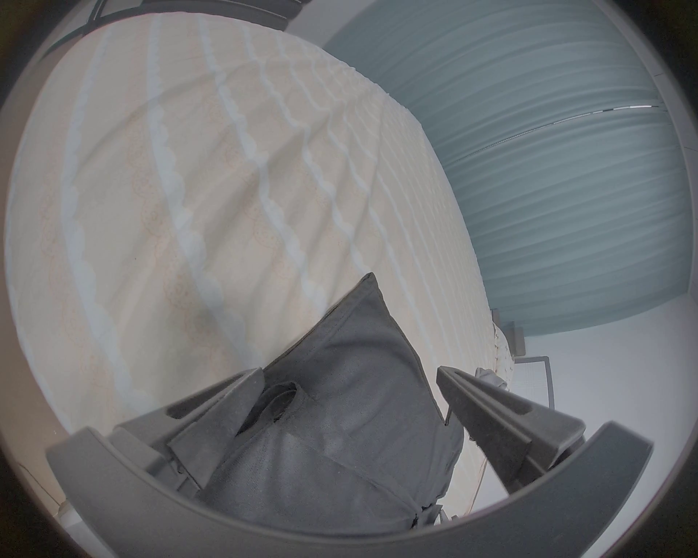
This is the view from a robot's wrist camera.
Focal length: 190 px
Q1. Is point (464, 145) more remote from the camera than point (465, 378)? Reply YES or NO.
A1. YES

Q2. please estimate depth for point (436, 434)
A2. In camera coordinates, point (436, 434) has a depth of 0.292 m.

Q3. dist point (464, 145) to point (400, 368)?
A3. The real-world distance between point (464, 145) and point (400, 368) is approximately 1.564 m.

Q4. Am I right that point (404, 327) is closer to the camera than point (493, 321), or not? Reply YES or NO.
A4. YES

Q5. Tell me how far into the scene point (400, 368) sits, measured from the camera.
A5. Along the camera's viewing axis, point (400, 368) is 0.236 m out.

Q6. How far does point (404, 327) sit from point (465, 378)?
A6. The straight-line distance between point (465, 378) and point (404, 327) is 0.196 m.

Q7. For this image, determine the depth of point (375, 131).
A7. The camera is separated from point (375, 131) by 0.350 m.

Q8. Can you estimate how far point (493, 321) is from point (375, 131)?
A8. From point (375, 131) to point (493, 321) it is 1.685 m.

